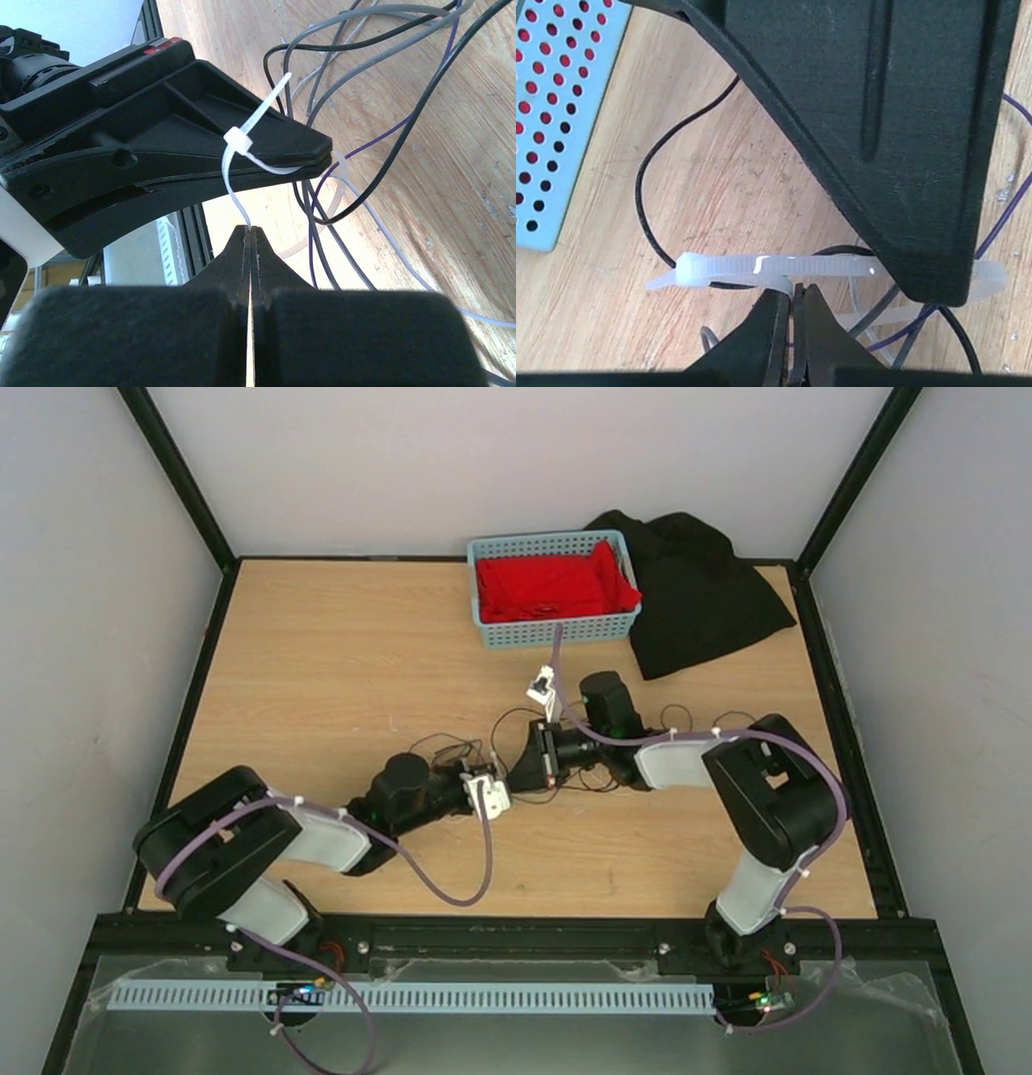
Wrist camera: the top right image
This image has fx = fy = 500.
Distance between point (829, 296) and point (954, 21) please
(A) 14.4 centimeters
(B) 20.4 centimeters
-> A
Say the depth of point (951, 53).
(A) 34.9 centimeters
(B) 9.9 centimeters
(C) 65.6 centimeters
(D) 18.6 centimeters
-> B
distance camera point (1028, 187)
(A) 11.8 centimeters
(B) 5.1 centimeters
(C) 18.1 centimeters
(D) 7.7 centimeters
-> C
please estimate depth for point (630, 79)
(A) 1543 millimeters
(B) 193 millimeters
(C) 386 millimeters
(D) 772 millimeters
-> C
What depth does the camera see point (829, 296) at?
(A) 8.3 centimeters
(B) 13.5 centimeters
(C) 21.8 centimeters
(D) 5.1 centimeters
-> C
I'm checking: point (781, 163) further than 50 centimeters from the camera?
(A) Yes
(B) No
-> B
